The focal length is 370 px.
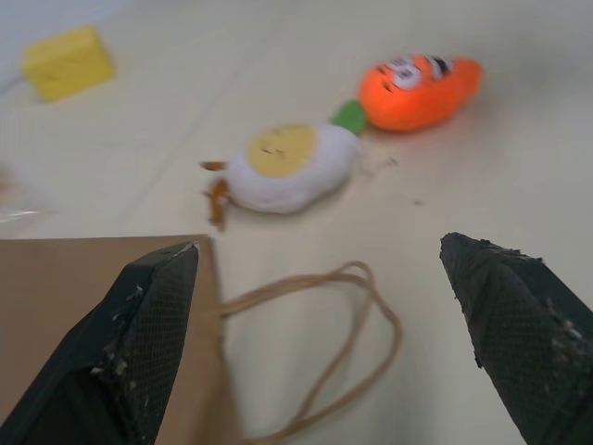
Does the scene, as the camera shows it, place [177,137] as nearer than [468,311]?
No

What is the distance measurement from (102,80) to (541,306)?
0.557 meters

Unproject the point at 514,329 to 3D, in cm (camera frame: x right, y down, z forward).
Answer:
(4.3, 2.0, 7.1)

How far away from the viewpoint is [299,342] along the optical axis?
0.193 meters

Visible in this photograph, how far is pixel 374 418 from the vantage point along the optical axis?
160mm

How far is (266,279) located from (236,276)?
2.0 cm

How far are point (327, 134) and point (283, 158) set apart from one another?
3.4 centimetres

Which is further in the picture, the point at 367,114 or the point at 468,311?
the point at 367,114

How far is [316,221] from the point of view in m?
0.247

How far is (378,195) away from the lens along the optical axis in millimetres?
252

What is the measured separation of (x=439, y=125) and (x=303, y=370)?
0.699ft

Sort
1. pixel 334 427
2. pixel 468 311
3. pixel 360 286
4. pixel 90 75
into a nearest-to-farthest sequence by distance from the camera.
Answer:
pixel 468 311 → pixel 334 427 → pixel 360 286 → pixel 90 75

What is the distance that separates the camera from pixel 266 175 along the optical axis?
0.779ft

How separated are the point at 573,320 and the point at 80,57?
0.562m

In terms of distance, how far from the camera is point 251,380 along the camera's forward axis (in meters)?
0.186

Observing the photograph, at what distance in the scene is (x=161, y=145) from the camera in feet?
1.145

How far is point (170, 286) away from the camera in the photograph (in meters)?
0.080

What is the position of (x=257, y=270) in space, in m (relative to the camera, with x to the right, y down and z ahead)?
(-0.024, 0.028, 0.230)

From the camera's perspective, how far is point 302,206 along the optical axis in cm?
24.5

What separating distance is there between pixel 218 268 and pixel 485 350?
18.1 cm

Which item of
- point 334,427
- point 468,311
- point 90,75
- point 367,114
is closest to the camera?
point 468,311

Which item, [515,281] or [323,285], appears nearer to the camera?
[515,281]

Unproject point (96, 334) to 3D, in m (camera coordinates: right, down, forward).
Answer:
(-0.033, 0.018, 0.061)
